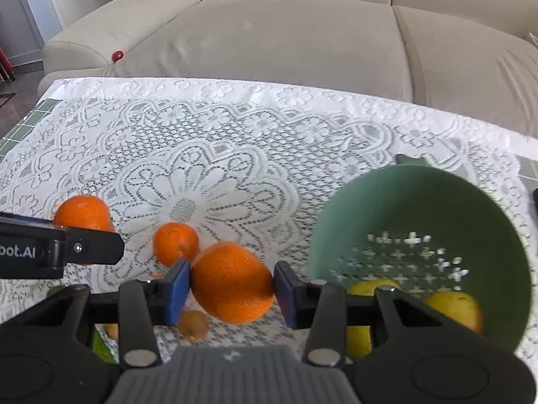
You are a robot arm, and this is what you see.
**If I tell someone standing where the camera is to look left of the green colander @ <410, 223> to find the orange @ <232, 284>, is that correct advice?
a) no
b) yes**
b) yes

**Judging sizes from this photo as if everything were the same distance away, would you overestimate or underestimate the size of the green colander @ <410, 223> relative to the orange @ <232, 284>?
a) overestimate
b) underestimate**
b) underestimate

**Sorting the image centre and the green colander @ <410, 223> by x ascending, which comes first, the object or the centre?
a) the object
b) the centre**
b) the centre

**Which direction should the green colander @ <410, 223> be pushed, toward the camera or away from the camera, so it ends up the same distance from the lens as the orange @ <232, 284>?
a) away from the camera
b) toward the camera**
b) toward the camera

